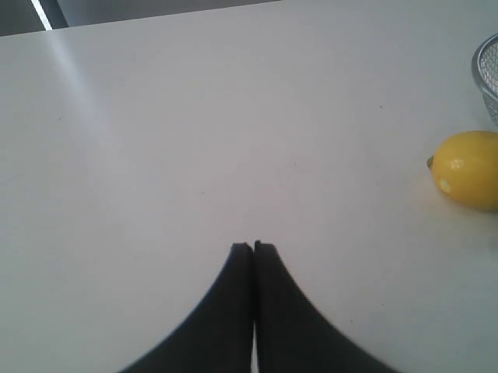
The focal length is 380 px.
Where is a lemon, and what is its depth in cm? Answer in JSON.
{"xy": [464, 163], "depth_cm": 26.2}
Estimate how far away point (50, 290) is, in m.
0.27
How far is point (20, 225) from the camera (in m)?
0.32
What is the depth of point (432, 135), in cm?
35.1
